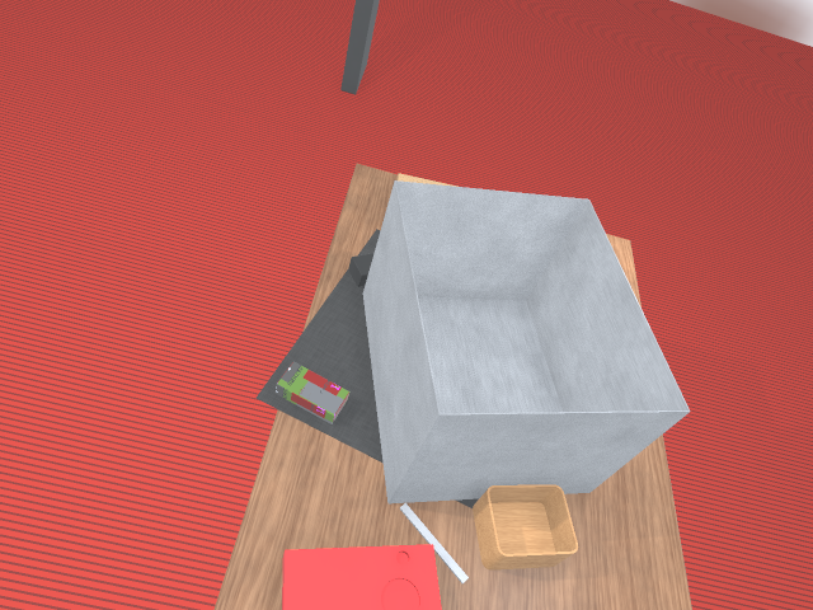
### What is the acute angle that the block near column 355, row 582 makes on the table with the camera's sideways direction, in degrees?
6

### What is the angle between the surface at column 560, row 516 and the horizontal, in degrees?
89

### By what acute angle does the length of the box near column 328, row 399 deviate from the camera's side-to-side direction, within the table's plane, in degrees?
25

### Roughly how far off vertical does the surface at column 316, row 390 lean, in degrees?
90

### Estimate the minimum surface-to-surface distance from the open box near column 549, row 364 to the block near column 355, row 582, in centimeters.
6

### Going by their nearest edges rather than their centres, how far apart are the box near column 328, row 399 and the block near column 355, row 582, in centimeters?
18

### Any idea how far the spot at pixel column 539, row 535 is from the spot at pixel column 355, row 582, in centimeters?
27

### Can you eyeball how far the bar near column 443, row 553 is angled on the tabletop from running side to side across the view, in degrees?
47

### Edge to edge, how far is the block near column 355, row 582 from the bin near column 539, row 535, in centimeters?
7

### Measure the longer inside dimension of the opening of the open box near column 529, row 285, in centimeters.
37

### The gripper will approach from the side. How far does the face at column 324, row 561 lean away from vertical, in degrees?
90

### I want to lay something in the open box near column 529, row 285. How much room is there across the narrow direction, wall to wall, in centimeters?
31

